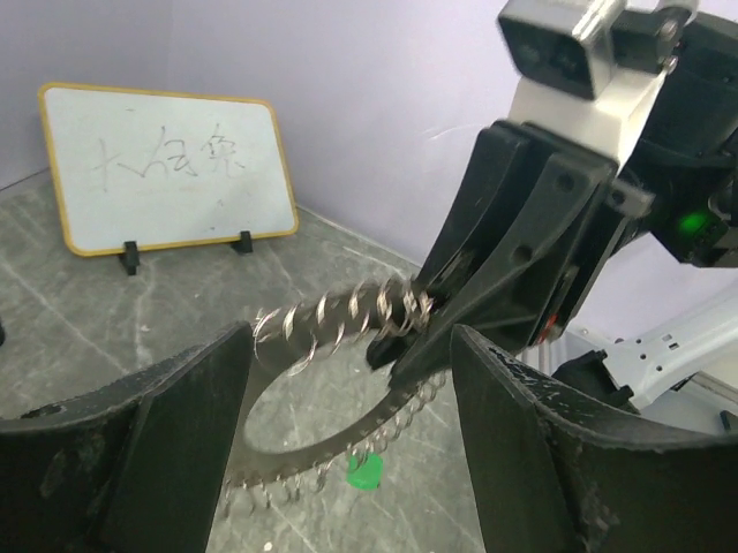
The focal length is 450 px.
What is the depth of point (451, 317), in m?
0.194
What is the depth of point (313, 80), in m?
0.698
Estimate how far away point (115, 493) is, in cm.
7.0
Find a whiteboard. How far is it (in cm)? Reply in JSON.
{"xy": [159, 169], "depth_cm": 58.0}
